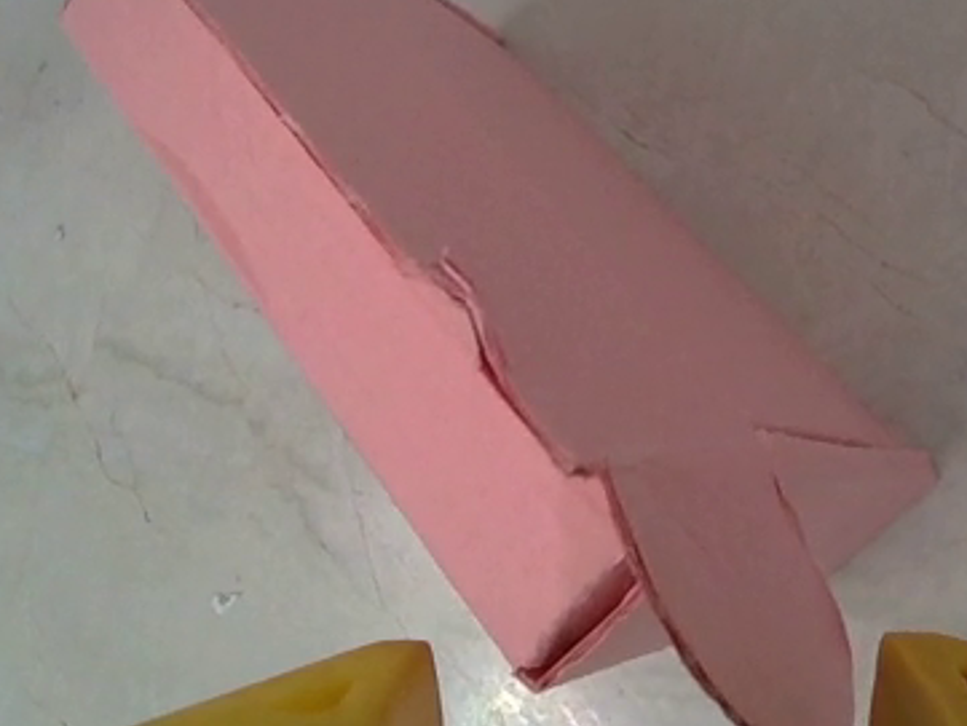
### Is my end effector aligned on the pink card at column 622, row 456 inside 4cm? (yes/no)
yes

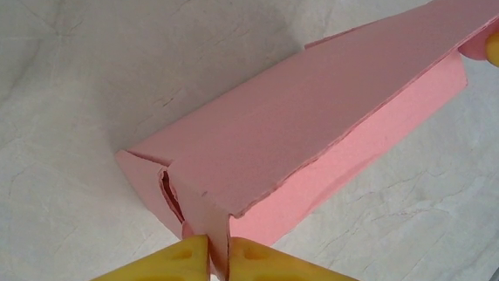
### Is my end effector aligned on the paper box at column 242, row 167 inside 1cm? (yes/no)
no

